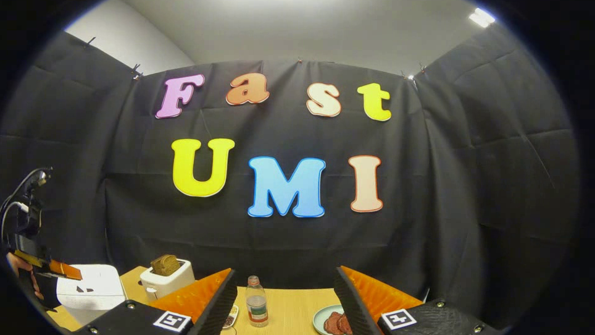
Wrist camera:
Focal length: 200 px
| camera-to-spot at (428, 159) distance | 87.2 cm |
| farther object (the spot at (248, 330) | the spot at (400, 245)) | The spot at (400, 245) |
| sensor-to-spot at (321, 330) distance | 37.2 cm |
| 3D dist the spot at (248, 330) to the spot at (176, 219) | 63.1 cm |
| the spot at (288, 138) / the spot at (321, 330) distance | 85.7 cm |
